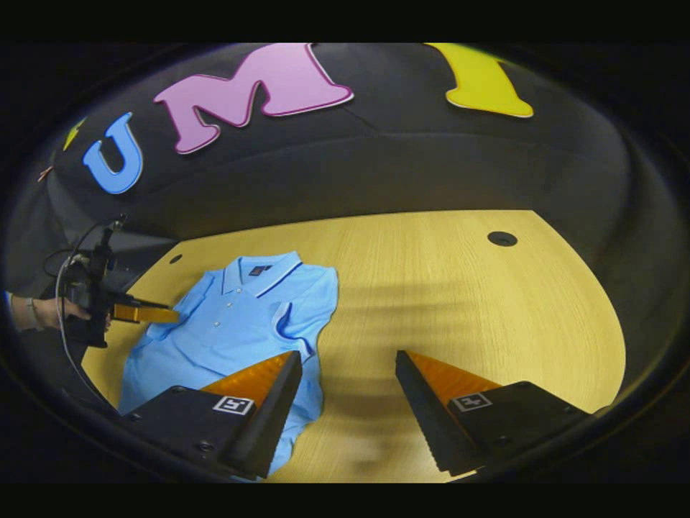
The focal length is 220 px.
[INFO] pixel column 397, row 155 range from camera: 361 mm.
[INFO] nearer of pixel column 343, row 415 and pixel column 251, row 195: Pixel column 343, row 415.
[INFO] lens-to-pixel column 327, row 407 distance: 167 mm.
